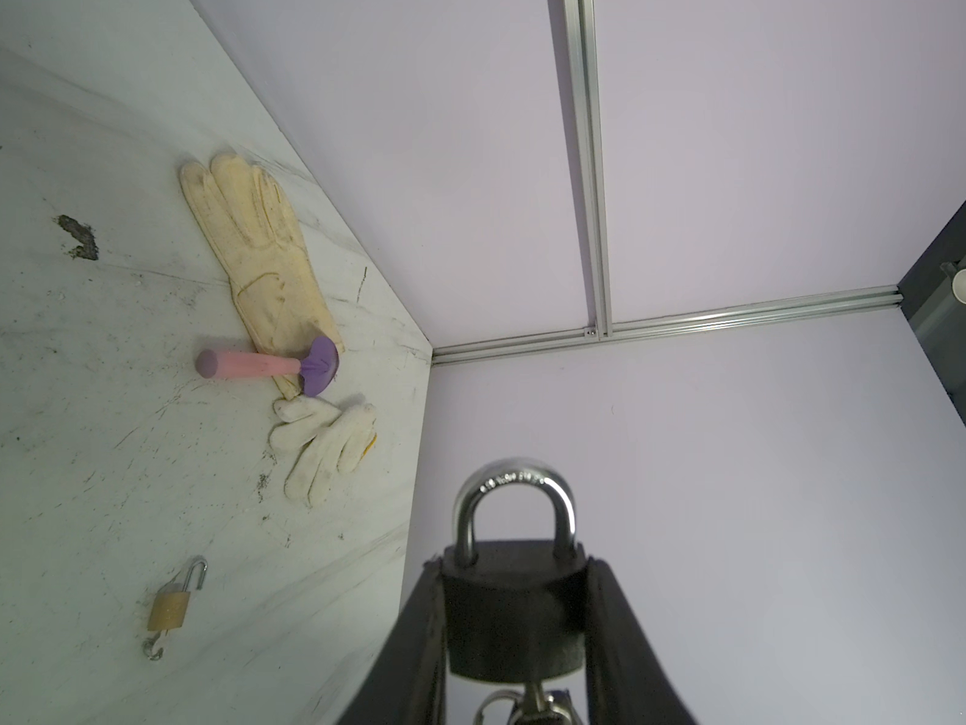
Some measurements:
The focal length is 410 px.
true width of the black padlock at (515, 583): 0.031 meters
the silver shackle depth (from camera): 0.091 meters
further back: the black padlock at (515, 583) or the brass padlock at (169, 609): the brass padlock
